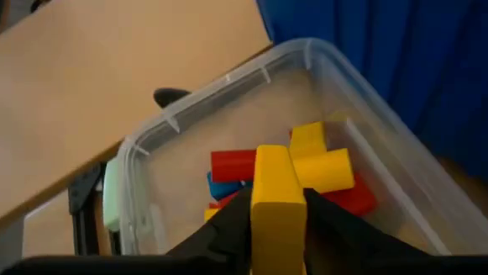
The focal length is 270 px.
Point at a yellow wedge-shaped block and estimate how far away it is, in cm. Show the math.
Location: (307, 139)
Edge pixels: (289, 143), (324, 136)
Size in pixels = sqrt((324 - 289)^2 + (143 - 136)^2) = 36 px
True size ≈ 3.0 cm
Distance from the camera = focal length * true size / size in pixels = 270 * 3.0 / 36 = 22.5 cm
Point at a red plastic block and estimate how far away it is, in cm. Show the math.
Location: (233, 162)
Edge pixels: (233, 151), (234, 181)
Size in pixels = sqrt((234 - 233)^2 + (181 - 151)^2) = 30 px
True size ≈ 2.7 cm
Distance from the camera = focal length * true size / size in pixels = 270 * 2.7 / 30 = 24.3 cm
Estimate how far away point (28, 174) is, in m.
0.49
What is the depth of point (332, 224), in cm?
7.5
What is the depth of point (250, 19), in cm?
47.3
